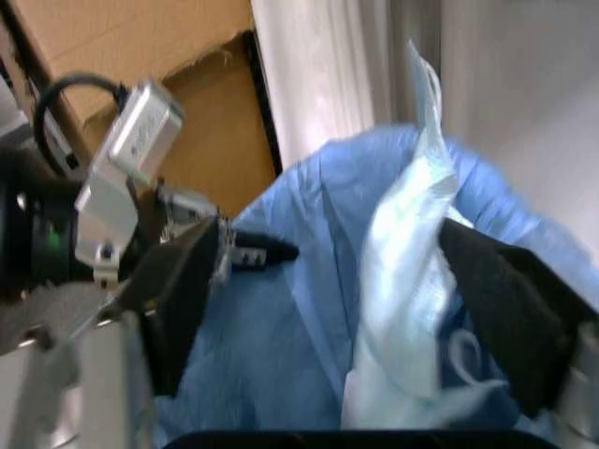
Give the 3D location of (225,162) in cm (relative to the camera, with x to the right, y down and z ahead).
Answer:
(-16.8, -11.7, 73.1)

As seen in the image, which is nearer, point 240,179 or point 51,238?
point 51,238

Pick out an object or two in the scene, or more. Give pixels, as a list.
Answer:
- pale crumpled wrapper [402, 282]

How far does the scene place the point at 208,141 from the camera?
0.691 meters

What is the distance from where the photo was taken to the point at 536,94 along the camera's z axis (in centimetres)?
31.2

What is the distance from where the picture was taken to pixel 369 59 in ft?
1.768

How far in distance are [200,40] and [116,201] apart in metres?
0.422

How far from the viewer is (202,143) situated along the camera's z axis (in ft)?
2.245

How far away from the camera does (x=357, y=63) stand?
541 millimetres

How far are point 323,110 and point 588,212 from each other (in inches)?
16.35

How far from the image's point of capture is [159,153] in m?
0.234

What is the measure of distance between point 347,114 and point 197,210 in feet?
1.280

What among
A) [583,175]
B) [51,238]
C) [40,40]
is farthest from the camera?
[40,40]

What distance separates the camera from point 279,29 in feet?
1.801

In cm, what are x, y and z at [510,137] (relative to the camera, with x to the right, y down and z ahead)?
(25.2, -7.9, 34.9)

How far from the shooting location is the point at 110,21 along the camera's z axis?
504mm

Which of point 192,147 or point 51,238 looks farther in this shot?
point 192,147

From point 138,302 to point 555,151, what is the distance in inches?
15.81
